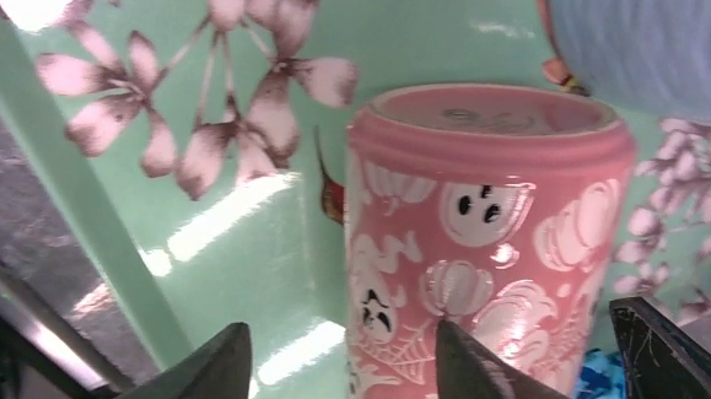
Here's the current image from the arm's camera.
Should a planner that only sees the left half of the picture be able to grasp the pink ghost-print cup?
No.
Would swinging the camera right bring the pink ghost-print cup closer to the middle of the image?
Yes.
